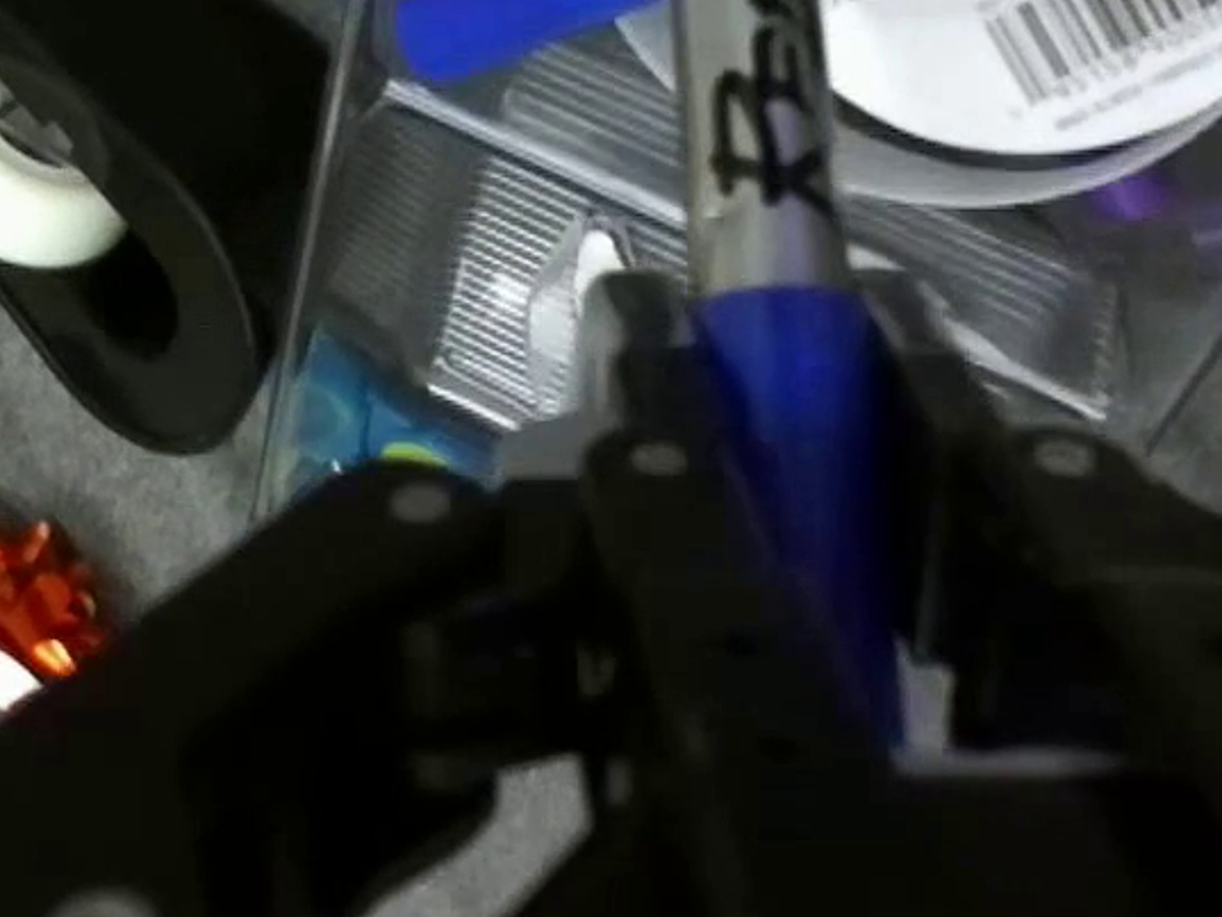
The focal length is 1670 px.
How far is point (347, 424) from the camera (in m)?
0.36
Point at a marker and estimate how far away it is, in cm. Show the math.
Location: (777, 308)
Opposite edges: (676, 82), (823, 62)
Apparent size = √((823 − 676)² + (82 − 62)²) = 148 px
Actual size ≈ 1.5 cm
Depth = focal length × actual size / apparent size = 1670 × 1.5 / 148 = 16.9 cm
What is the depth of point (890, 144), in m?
0.25
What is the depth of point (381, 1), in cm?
28.3
